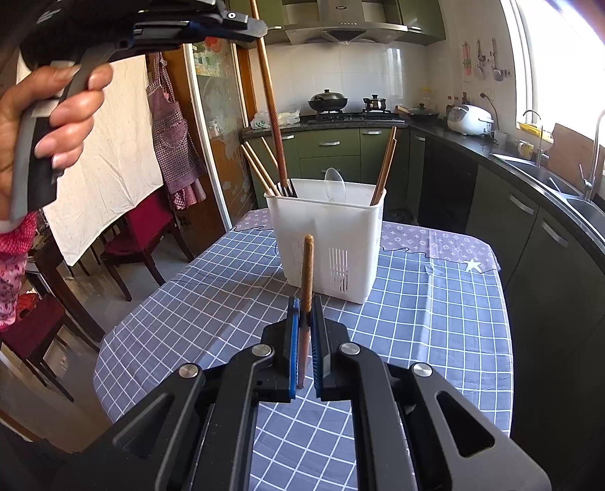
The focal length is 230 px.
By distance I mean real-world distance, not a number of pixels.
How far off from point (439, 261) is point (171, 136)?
1326 mm

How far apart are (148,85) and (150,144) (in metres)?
0.384

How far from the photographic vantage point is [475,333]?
0.791 feet

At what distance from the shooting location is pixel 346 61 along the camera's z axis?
158.0 cm

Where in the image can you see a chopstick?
(270, 101)

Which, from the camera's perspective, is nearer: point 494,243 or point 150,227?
point 494,243

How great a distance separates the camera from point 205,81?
104.0cm

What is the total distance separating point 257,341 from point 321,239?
161 mm

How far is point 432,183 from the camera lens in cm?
127.3

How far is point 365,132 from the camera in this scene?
1.521m

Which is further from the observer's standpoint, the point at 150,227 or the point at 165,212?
the point at 165,212

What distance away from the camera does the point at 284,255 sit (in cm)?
33.5

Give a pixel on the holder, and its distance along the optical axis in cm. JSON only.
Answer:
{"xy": [324, 241], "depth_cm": 28.2}

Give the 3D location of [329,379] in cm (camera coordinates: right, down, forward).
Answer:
(1.0, 4.5, 7.1)

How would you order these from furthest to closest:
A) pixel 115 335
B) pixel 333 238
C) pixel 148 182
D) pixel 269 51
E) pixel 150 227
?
pixel 269 51 → pixel 150 227 → pixel 148 182 → pixel 115 335 → pixel 333 238

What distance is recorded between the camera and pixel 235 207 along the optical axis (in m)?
1.562

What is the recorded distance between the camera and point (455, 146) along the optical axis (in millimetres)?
896

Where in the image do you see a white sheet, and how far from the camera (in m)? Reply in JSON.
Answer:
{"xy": [110, 166], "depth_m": 0.741}

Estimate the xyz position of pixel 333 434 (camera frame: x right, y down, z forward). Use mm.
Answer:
(34, 192, 183)

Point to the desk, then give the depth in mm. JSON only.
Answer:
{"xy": [188, 302], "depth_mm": 367}

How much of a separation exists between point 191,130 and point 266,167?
763 mm
